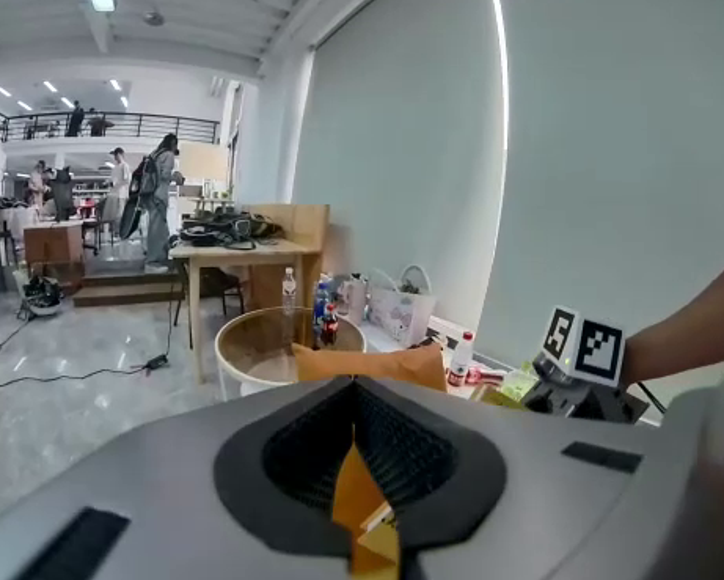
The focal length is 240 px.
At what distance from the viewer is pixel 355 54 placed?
1.11 m

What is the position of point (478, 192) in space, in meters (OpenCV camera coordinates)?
(0.464, -0.373, 0.835)

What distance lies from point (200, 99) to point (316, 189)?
5.50 m

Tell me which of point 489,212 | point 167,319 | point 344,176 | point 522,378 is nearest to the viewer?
point 522,378

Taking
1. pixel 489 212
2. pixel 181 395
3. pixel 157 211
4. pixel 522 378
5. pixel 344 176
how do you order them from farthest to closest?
pixel 157 211, pixel 344 176, pixel 181 395, pixel 489 212, pixel 522 378

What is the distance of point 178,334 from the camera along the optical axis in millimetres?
1475

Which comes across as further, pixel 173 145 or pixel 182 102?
pixel 182 102

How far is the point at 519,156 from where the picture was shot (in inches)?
24.55

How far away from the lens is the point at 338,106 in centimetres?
131.6

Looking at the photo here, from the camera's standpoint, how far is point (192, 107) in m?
3.80

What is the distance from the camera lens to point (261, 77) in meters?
1.98

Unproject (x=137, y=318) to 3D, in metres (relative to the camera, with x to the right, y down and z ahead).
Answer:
(-1.829, 0.294, 1.505)

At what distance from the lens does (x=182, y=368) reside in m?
1.17

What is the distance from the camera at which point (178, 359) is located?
1235mm

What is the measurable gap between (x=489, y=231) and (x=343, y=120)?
1.17 m

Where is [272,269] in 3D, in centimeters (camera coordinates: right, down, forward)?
(-70.9, -15.2, 179.8)

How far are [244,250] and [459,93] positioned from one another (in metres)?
1.22

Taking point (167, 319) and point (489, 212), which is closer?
point (489, 212)

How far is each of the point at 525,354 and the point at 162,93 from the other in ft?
23.81

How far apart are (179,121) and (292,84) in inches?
191.69

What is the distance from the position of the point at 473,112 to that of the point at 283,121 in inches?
61.74

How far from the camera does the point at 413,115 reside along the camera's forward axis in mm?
943

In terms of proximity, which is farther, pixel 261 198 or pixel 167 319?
pixel 261 198
